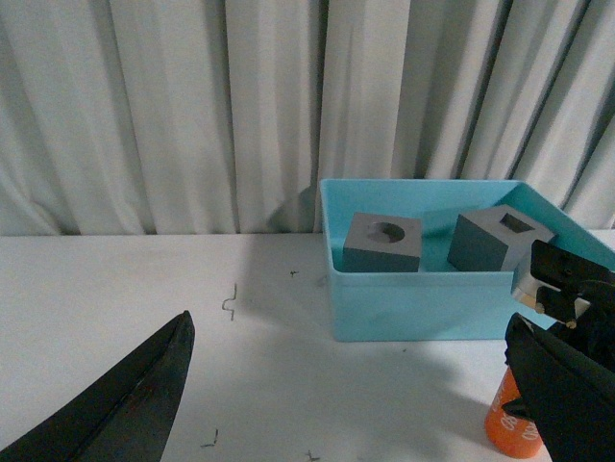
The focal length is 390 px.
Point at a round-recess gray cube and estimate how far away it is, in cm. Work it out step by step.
Pixel: (384, 243)
Opposite edges: (345, 241), (421, 246)
Size in the image = √((421 − 345)² + (246 − 241)²) = 76 px
True size ≈ 8.6 cm
Depth = focal length × true size ÷ size in the image = 390 × 8.6 ÷ 76 = 44.1 cm
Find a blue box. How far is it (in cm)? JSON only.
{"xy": [424, 305], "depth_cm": 40.2}
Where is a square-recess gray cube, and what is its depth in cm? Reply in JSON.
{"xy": [497, 242], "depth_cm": 47.5}
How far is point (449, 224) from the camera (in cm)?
61.2
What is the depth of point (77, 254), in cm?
57.9
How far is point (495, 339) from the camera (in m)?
0.439
